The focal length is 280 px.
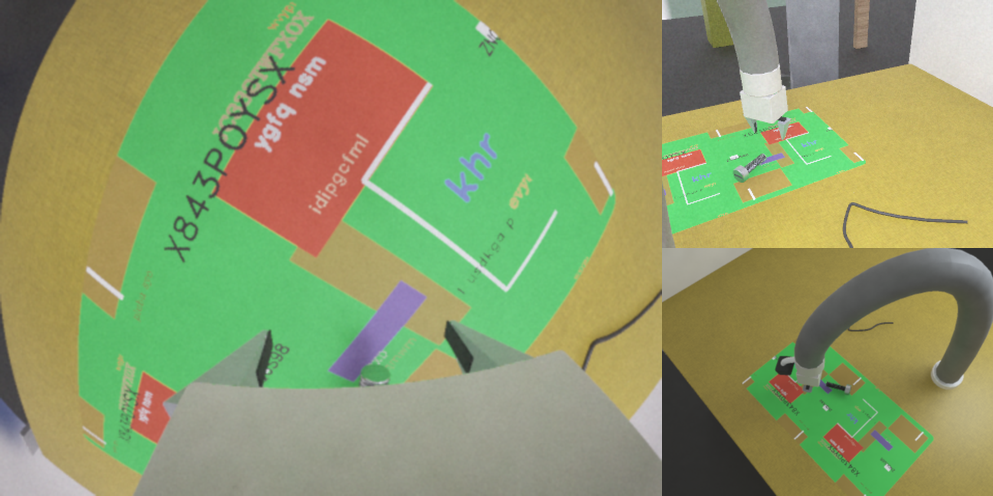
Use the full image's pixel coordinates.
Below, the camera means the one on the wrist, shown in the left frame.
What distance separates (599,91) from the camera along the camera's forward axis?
103mm

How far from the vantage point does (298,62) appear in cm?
10.3

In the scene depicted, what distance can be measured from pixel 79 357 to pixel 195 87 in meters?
0.22

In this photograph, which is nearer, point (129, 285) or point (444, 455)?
point (444, 455)

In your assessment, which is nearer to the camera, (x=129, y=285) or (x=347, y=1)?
(x=347, y=1)

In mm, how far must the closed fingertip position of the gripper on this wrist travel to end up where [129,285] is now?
131

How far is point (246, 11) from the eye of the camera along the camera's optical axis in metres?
0.09

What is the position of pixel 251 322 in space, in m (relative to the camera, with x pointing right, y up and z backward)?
(-0.041, -0.038, -0.137)

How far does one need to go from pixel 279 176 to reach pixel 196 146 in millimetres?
42

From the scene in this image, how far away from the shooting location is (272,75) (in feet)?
0.34

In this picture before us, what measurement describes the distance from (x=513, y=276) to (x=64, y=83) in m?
0.29

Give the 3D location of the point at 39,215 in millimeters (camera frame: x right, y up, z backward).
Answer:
(-199, 22, -115)

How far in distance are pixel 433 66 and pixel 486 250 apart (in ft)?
0.31

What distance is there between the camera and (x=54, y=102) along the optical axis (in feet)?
0.31

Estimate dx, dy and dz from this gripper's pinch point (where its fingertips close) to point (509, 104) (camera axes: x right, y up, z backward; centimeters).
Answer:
(8.0, 10.4, -1.3)

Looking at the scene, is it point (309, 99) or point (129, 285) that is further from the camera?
point (129, 285)

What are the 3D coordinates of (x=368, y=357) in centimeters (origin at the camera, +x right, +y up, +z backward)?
(2.1, -6.0, -14.6)

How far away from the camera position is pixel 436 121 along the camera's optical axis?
0.11 metres

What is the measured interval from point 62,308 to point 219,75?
193 mm

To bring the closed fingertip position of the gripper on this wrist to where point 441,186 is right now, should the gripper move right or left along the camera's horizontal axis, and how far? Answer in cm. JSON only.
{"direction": "right", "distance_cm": 4.0}

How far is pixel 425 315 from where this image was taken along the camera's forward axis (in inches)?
5.50

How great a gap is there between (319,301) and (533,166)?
0.14 m

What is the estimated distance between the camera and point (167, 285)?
0.428 ft

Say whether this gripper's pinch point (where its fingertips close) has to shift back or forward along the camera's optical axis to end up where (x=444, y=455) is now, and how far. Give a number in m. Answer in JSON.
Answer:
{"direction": "back", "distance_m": 0.072}

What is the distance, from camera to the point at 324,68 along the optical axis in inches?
4.12
